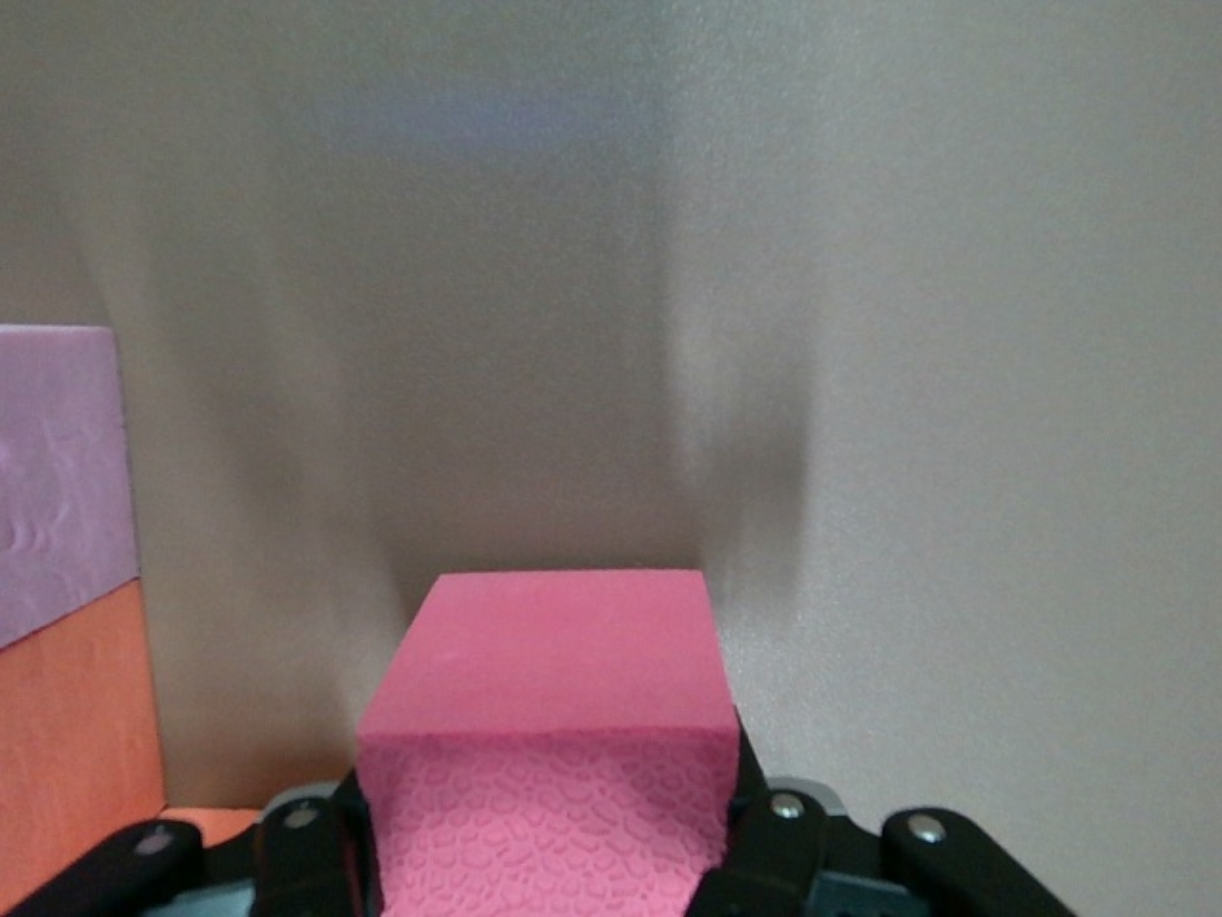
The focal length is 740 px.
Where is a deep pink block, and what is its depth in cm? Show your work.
Location: (548, 730)
Opposite edges: (359, 744), (736, 744)
Size in the image = 736 - 359 = 377 px
Real size ~ 5.6 cm
Depth = focal length * real size / size in the image = 740 * 5.6 / 377 = 11.0 cm
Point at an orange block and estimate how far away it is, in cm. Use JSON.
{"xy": [79, 715], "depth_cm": 16.0}
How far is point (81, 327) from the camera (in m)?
0.167
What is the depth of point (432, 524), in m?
0.175
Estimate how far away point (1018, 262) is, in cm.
16.2
